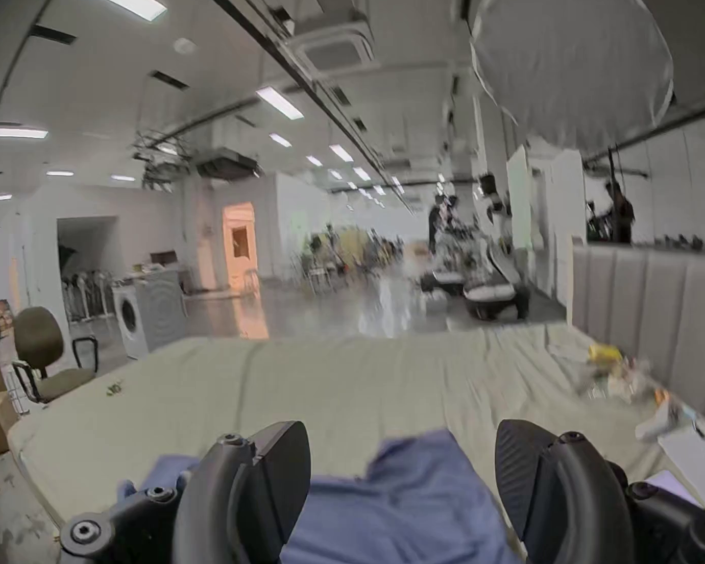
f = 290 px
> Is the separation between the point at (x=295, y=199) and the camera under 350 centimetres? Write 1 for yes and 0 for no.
0
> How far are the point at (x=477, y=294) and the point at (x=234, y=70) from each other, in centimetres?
679.3 centimetres.
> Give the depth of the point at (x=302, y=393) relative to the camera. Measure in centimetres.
78.4 centimetres.
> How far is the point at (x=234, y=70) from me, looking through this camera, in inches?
202.8 inches.
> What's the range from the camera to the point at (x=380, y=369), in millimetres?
886 millimetres.
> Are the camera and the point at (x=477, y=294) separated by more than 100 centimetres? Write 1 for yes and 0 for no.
1
